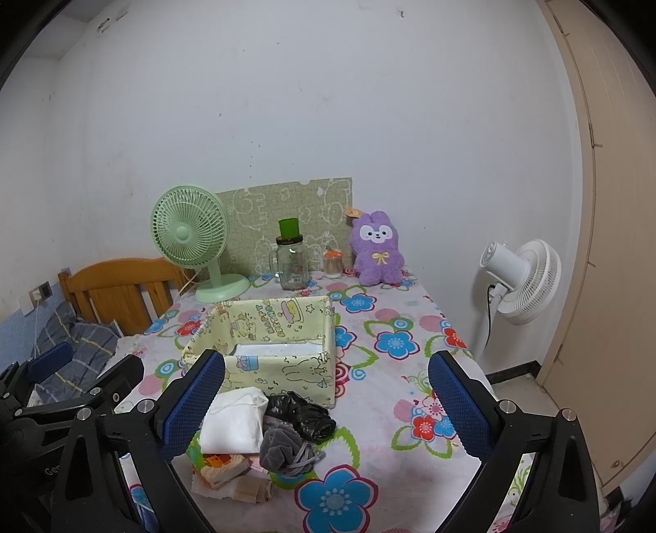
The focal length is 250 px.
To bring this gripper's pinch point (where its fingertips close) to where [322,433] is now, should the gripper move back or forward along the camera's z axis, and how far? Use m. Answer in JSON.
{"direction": "forward", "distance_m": 0.120}

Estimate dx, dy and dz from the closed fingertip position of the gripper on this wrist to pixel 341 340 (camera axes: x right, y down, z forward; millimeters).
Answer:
(28, 73, 330)

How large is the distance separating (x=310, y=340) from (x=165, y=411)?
1.238ft

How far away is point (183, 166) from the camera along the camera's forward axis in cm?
67.2

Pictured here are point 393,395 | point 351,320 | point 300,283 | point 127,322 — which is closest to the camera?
point 393,395

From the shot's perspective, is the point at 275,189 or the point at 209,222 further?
the point at 275,189

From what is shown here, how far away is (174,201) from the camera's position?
0.51 meters

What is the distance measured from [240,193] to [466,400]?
0.79 m

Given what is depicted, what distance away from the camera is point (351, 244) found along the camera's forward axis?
708 millimetres

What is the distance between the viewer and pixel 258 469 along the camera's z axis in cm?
22.2

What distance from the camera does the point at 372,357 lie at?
40.6cm

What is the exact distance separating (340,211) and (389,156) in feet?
0.75

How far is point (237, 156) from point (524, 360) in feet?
5.29

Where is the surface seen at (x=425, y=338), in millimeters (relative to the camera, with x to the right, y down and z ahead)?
(184, 107, 434)

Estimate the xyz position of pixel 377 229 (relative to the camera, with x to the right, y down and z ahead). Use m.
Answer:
(0.142, -0.143, 0.683)

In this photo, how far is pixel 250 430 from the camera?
0.728 feet

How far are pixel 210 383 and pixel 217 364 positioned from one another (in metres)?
0.01

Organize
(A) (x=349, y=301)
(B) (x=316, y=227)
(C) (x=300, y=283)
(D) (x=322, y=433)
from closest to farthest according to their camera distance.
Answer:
(D) (x=322, y=433)
(A) (x=349, y=301)
(C) (x=300, y=283)
(B) (x=316, y=227)

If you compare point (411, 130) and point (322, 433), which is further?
point (411, 130)

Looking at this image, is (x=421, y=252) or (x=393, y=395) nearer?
(x=393, y=395)

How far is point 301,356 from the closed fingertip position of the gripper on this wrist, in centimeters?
15.7

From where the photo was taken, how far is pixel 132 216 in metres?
0.72

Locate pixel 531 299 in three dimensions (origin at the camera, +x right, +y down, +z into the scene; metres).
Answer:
(0.580, 0.052, 0.541)

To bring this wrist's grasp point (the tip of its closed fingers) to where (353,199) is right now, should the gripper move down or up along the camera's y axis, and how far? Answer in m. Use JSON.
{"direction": "up", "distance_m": 0.283}

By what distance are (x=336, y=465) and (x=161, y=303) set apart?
89.6cm

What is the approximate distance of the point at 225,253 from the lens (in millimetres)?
794

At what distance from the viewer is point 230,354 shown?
42.5cm
